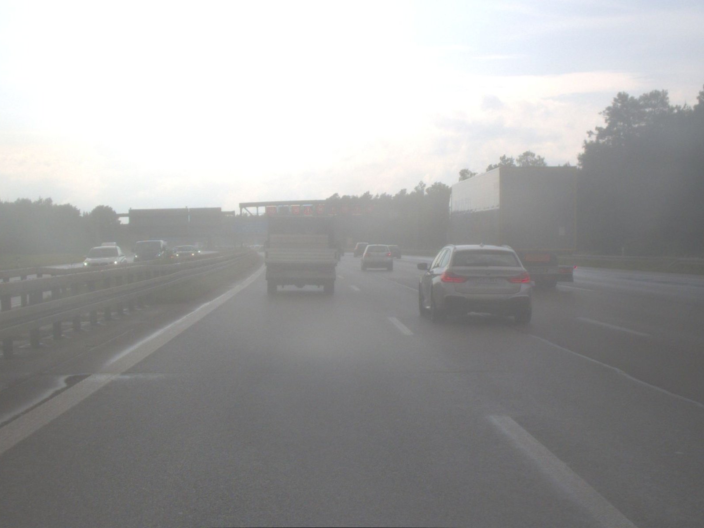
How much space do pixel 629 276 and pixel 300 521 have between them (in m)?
40.8

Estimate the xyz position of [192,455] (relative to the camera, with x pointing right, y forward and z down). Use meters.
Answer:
(-1.14, 10.73, 1.36)

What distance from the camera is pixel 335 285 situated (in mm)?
42072

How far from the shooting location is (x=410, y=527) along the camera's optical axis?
313 inches

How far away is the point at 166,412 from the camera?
1345 centimetres

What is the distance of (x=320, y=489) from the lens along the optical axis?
9327mm

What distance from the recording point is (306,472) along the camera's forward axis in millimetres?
10125

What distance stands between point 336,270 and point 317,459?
3117 centimetres

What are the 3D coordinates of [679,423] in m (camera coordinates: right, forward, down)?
(2.79, 12.92, 1.36)

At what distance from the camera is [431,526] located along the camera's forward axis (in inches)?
317

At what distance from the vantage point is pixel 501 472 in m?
10.3

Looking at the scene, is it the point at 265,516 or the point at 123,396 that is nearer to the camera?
the point at 265,516

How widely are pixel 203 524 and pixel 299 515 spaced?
613 millimetres

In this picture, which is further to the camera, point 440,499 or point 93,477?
point 93,477

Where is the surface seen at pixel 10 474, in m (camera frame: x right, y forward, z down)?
(-2.23, 9.81, 1.36)

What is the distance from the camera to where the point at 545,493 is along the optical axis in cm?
925

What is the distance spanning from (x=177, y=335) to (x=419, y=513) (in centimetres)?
1615

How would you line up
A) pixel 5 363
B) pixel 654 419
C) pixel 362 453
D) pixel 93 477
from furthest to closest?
pixel 5 363
pixel 654 419
pixel 362 453
pixel 93 477

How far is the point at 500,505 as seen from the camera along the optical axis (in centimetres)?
893

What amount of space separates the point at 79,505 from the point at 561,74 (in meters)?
40.7

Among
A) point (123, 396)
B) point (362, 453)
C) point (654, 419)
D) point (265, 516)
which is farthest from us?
point (123, 396)

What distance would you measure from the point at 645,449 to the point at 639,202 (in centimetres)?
3767

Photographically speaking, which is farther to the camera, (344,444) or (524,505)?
(344,444)
